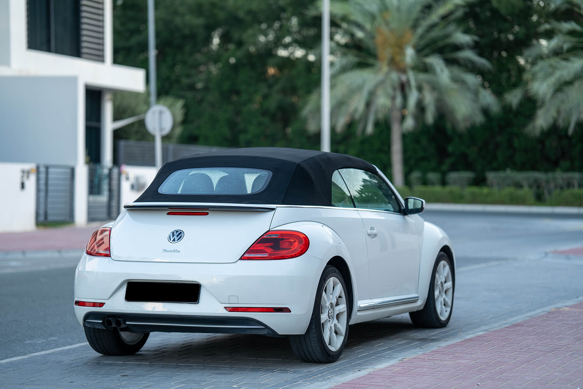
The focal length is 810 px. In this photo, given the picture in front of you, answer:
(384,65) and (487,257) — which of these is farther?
(384,65)

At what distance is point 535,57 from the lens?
37.0 m

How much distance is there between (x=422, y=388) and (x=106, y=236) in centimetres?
245

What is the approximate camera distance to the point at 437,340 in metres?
6.89

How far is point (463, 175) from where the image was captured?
39.8 meters

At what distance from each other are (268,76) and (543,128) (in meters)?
26.2

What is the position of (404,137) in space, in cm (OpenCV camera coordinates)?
(625, -312, 4494)

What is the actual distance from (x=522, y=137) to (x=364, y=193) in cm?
3512

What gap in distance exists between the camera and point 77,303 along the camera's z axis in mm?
5766

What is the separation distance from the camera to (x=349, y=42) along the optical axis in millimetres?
45906

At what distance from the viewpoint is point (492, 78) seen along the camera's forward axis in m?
41.9

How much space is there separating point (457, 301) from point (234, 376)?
4.53 m

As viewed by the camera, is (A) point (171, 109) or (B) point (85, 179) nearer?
(B) point (85, 179)

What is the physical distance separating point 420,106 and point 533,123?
5672 millimetres

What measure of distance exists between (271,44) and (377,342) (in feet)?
161

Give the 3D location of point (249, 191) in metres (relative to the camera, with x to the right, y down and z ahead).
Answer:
(-0.30, -0.02, 5.85)

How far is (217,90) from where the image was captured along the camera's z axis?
5584cm

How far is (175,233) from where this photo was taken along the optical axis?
5.58 metres

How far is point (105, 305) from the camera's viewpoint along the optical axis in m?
5.60

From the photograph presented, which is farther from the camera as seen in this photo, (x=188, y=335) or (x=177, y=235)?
(x=188, y=335)

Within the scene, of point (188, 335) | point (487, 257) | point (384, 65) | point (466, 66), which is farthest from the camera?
point (466, 66)

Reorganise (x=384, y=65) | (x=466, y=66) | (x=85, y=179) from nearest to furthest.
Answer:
1. (x=85, y=179)
2. (x=384, y=65)
3. (x=466, y=66)

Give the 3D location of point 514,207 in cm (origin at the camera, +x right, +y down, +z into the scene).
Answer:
(946, 54, 3453)
